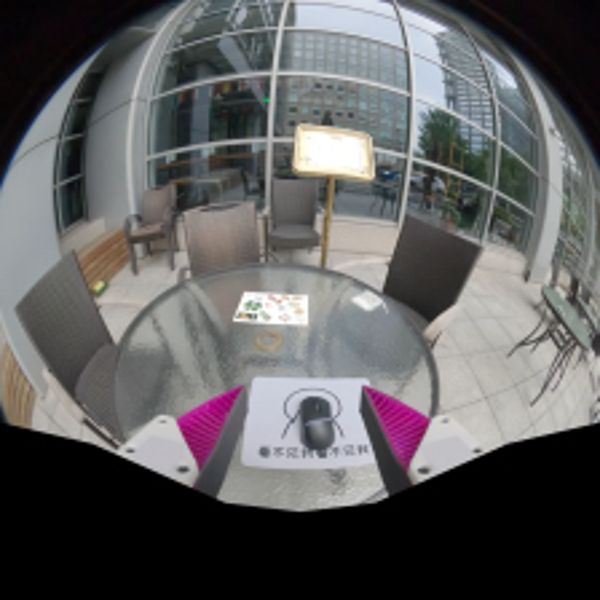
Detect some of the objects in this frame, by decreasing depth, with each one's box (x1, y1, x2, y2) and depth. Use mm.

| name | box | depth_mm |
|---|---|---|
| brown wicker chair | [123, 185, 177, 273] | 2518 |
| brown wicker chair | [268, 179, 321, 249] | 2504 |
| brown wicker chair | [179, 201, 260, 281] | 1433 |
| brown wicker chair | [383, 214, 482, 332] | 1171 |
| sign stand | [292, 123, 375, 268] | 1053 |
| sticker sheet | [233, 292, 308, 327] | 724 |
| white mouse pad | [241, 378, 375, 469] | 413 |
| black computer mouse | [300, 396, 335, 450] | 368 |

